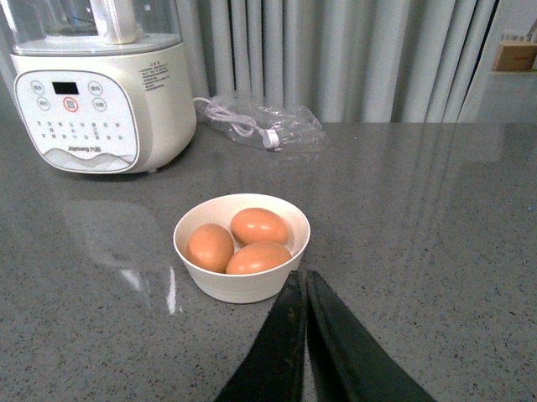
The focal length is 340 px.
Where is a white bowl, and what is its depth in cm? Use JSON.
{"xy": [250, 288], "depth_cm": 25.9}
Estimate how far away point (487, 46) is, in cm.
59.4
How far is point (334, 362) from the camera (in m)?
0.068
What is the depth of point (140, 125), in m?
0.418
